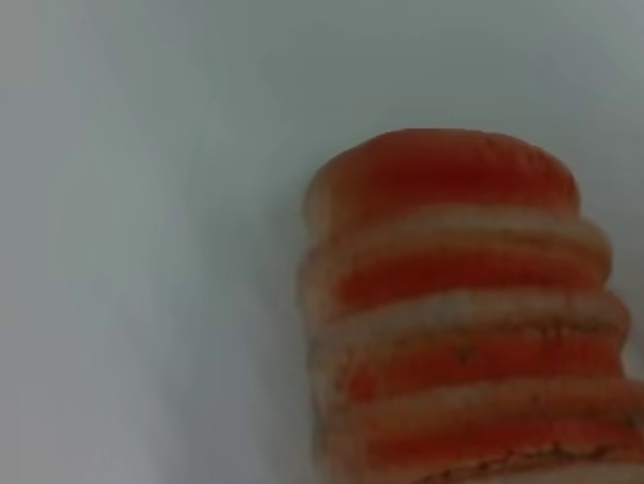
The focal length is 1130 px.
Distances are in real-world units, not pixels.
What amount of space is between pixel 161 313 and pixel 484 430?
6.5 cm

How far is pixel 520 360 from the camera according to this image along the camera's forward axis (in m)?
0.189

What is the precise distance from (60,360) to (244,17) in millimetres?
85

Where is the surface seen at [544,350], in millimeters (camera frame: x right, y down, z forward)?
(37, 18, 191)

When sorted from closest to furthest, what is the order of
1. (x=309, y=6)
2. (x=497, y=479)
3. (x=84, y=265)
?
1. (x=497, y=479)
2. (x=84, y=265)
3. (x=309, y=6)

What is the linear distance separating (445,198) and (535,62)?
0.247 ft

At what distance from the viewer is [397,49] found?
250 mm

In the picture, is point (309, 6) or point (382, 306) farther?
point (309, 6)

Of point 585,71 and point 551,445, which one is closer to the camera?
point 551,445

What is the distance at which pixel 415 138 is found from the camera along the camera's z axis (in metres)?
0.205

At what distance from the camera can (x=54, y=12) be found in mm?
228

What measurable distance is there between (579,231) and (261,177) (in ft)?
0.212

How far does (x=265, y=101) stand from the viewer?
9.28 inches

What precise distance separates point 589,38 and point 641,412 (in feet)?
0.348

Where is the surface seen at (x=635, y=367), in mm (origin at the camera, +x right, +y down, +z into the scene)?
(64, 26, 239)

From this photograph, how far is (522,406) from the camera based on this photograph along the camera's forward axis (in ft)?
0.611

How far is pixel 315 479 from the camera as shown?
20.9 centimetres

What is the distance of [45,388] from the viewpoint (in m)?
0.201

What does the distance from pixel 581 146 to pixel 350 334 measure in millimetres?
89

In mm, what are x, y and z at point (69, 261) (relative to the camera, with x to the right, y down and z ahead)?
(-47, 4, 211)

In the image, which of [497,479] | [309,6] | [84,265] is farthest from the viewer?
[309,6]

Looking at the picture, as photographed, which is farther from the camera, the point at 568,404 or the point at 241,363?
the point at 241,363

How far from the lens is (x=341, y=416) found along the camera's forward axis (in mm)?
196
